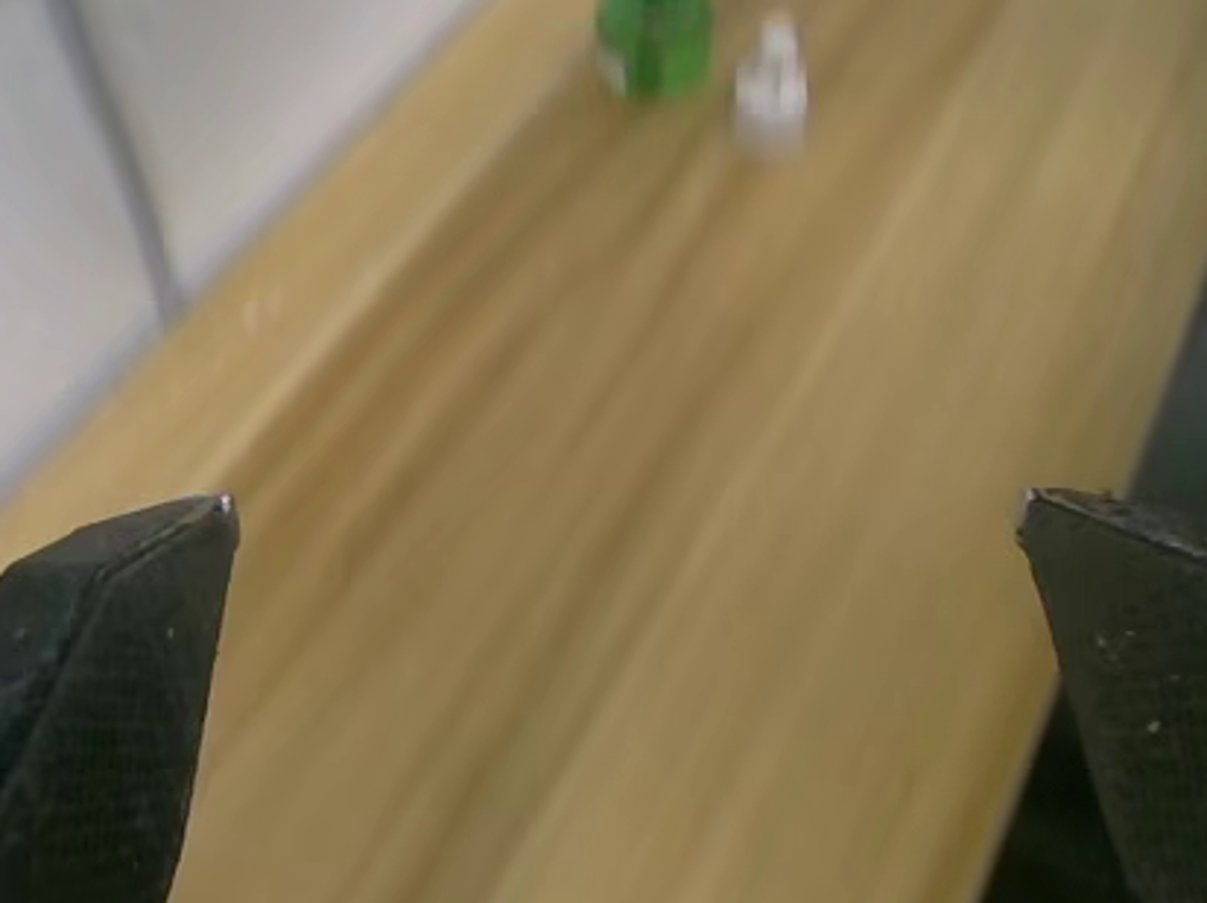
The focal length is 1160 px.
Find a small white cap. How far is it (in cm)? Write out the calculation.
Position in the image: (770, 83)
Edge pixels: (735, 81), (808, 81)
Span in pixels = 808 - 735 = 73 px
Physical span: about 2.8 cm
Depth = focal length * physical span / span in pixels = 1160 * 2.8 / 73 = 44.5 cm
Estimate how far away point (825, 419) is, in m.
0.380
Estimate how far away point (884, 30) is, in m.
0.476
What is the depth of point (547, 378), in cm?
39.5
